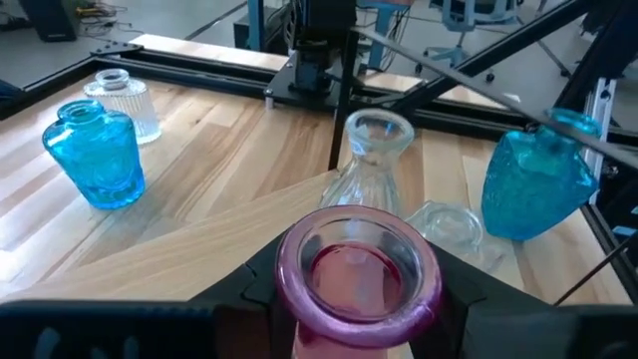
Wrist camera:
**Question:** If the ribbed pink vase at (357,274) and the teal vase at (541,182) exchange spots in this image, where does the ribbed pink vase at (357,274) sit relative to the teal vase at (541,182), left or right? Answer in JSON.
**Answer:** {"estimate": "right"}

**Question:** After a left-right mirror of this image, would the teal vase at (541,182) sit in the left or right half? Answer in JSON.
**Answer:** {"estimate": "left"}

